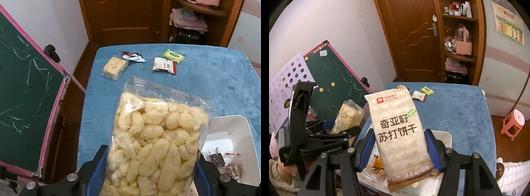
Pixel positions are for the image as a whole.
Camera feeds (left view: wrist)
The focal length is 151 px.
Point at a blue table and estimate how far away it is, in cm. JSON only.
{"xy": [233, 80], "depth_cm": 48.3}
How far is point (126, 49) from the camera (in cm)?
55.9
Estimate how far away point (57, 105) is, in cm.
59.8
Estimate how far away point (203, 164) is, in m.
0.089
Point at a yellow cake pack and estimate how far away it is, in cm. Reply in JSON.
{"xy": [114, 66], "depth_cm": 47.3}
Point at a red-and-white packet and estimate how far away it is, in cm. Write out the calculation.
Location: (165, 64)
Endpoints: (152, 63), (176, 67)
Span in pixels = sqrt((176 - 152)^2 + (67 - 63)^2) = 24 px
Actual span: about 8.3 cm
Depth = focal length * actual span / span in pixels = 151 * 8.3 / 24 = 52.2 cm
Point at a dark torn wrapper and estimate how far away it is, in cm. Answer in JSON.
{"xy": [133, 56], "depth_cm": 50.3}
